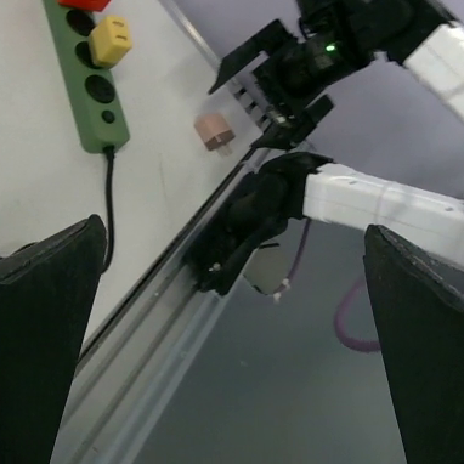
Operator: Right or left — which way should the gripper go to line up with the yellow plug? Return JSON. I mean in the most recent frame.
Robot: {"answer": "left"}
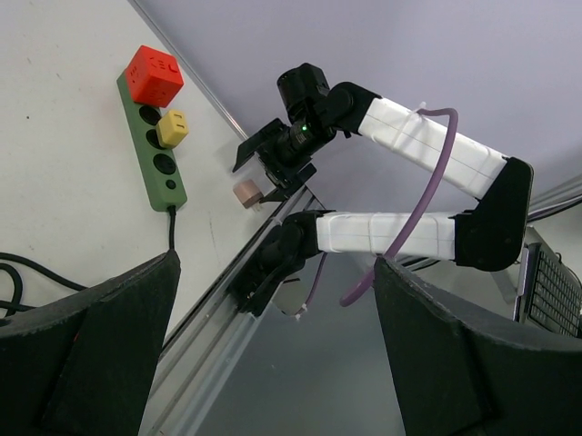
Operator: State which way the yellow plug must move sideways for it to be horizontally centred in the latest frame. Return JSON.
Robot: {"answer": "right"}
